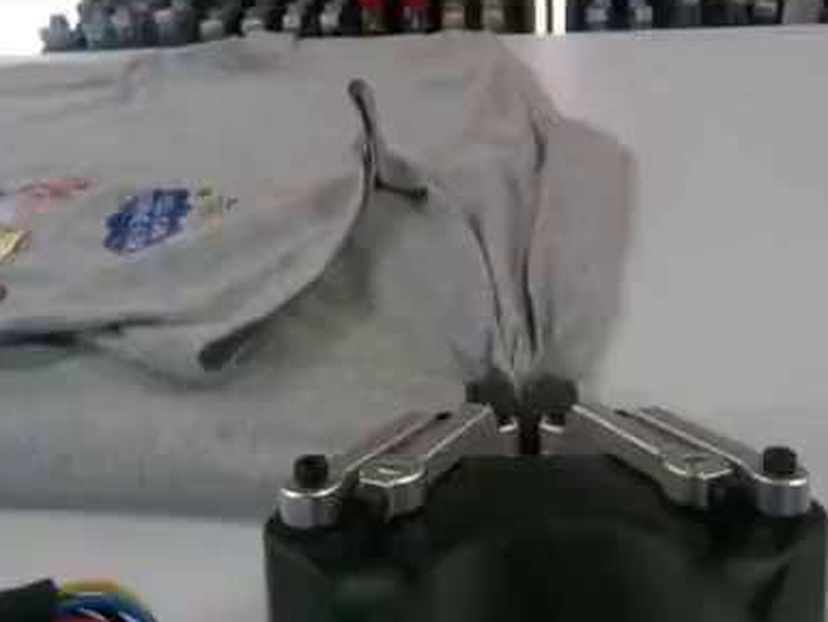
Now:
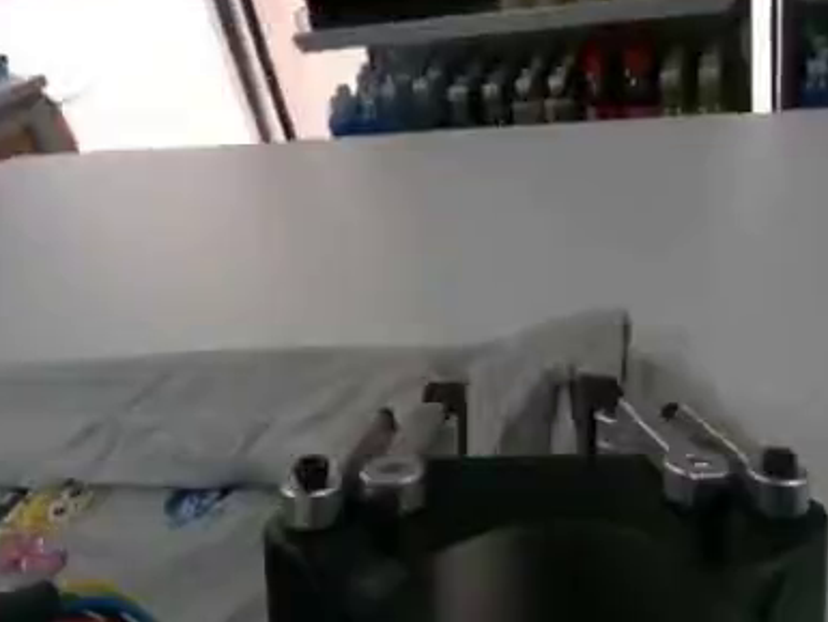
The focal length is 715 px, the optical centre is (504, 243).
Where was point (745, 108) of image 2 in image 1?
hidden
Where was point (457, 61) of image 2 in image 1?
out of view
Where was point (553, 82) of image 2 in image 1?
[325, 20]
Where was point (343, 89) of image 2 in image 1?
[58, 20]
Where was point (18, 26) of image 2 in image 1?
out of view
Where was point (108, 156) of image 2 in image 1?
out of view
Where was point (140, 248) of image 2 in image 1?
out of view
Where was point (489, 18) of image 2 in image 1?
out of view
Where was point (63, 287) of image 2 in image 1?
out of view
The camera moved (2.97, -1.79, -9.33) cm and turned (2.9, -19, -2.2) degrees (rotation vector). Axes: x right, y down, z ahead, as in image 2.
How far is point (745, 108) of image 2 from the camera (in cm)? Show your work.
Match in image 1: hidden, so can't triangulate
Depth by eye ≈ 127.7 cm
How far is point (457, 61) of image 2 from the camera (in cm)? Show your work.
Match in image 1: out of view, so can't triangulate
Depth by eye ≈ 160.3 cm
